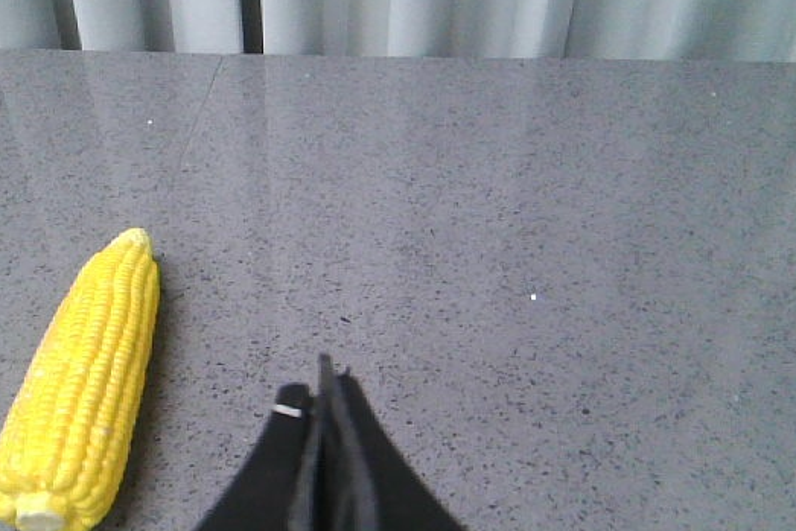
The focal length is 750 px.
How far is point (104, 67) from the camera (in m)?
0.67
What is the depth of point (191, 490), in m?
0.32
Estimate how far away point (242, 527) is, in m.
0.07
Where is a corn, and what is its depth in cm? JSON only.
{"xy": [58, 460], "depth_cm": 27.9}
